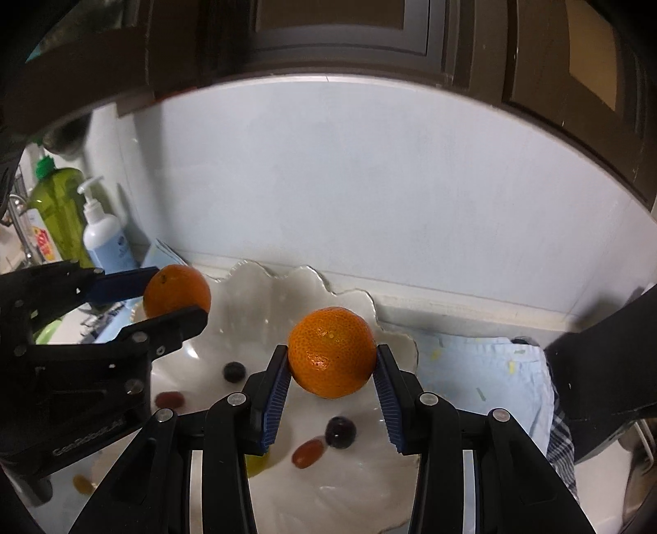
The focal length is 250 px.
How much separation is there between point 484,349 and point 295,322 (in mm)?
213

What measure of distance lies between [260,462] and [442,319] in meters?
0.230

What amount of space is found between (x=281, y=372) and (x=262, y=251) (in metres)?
0.186

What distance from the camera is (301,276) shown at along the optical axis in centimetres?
25.0

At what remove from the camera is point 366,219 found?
21.6cm

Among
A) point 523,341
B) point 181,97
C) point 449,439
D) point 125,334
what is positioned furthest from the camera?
point 523,341

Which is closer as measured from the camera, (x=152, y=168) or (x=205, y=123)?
(x=205, y=123)

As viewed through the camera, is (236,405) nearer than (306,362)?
Yes

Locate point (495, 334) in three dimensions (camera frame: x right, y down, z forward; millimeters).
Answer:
(196, 63, 255)

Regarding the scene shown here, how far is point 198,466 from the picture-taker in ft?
0.486

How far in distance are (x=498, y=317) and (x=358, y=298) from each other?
172 millimetres

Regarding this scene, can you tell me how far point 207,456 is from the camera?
50 millimetres

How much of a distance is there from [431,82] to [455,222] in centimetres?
17.7

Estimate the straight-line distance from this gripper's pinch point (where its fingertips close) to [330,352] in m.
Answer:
0.027

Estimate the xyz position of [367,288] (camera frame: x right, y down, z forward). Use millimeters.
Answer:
(37, 6, 265)

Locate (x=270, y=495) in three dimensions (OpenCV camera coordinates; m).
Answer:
(-0.048, 0.168, 0.144)

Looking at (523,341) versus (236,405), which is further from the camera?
(523,341)

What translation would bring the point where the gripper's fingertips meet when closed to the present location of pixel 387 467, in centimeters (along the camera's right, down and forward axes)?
(3.8, 9.4, 1.3)

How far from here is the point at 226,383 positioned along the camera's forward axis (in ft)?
0.707

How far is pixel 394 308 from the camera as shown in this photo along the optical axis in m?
0.261

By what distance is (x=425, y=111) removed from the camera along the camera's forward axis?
14.4cm

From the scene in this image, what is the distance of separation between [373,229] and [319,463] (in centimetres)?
20.7

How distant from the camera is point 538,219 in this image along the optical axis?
17.3 centimetres

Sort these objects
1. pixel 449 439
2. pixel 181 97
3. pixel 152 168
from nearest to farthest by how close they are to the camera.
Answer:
pixel 449 439 → pixel 181 97 → pixel 152 168

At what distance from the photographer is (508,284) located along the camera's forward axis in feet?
0.747

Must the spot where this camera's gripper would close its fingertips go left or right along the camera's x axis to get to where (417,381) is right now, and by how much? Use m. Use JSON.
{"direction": "right", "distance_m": 0.032}

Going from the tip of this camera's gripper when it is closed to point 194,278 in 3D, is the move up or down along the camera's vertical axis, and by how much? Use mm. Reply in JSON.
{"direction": "up", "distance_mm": 39}
